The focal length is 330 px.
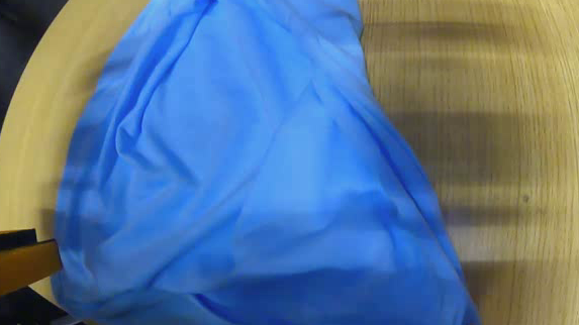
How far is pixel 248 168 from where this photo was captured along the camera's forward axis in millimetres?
177

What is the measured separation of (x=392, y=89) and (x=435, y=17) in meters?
0.067

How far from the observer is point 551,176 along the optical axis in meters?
0.121

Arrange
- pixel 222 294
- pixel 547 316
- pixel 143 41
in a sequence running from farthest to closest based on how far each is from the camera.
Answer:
pixel 143 41, pixel 222 294, pixel 547 316

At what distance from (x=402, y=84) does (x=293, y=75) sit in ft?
0.201

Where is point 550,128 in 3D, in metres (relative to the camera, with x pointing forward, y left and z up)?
(0.126, -0.130, 0.025)

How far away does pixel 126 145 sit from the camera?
21.7 centimetres

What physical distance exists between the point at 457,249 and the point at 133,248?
19.6 cm

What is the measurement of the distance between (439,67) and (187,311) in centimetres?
22.1

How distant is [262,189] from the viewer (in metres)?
0.169

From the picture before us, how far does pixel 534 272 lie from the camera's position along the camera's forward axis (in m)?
0.112

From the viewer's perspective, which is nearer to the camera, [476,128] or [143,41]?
[476,128]

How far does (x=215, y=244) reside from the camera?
0.575 feet

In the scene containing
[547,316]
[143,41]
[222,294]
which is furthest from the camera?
[143,41]

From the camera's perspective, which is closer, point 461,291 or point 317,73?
point 461,291

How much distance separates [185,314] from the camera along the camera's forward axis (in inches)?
7.02

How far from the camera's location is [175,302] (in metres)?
0.181

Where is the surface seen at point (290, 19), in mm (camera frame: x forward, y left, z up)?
(193, 5, 105)

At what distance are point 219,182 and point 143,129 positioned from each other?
0.275ft

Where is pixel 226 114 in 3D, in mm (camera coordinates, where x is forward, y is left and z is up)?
(193, 39, 33)

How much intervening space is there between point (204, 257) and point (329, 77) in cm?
13.3

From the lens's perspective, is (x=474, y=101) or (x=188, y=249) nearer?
(x=474, y=101)

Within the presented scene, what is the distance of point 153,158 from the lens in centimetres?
20.6
